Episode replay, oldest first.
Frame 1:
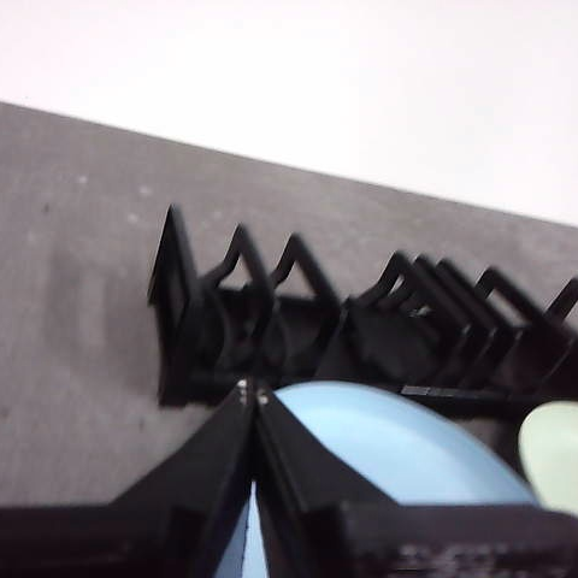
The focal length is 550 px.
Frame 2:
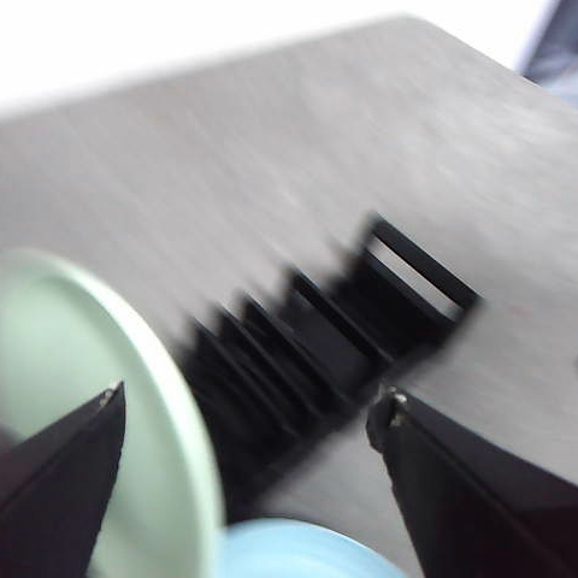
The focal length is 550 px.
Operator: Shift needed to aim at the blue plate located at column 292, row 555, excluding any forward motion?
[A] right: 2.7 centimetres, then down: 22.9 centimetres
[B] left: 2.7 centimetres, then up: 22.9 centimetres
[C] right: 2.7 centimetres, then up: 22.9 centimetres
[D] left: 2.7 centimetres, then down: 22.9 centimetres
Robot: [A]
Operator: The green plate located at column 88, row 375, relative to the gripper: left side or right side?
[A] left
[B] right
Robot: [A]
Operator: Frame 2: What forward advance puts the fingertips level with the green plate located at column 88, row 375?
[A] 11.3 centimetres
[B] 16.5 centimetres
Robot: [B]
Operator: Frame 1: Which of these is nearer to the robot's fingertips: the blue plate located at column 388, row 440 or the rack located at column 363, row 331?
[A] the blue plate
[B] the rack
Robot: [A]
